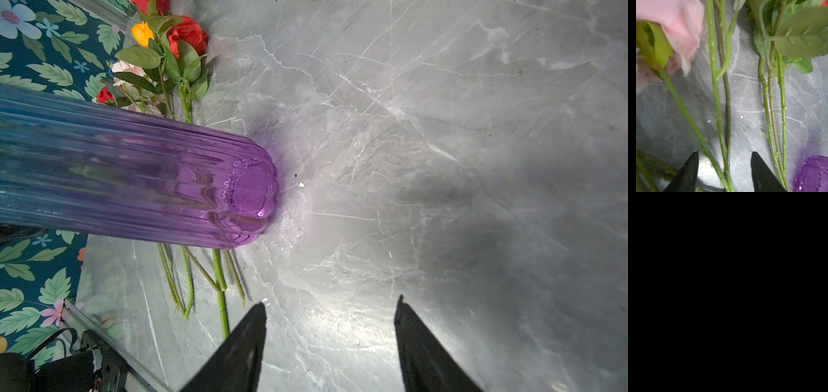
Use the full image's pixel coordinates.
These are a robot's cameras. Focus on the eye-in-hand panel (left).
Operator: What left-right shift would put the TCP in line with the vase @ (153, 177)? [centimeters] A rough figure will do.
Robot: 12 centimeters left
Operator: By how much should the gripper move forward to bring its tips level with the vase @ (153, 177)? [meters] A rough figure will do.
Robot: 0.08 meters
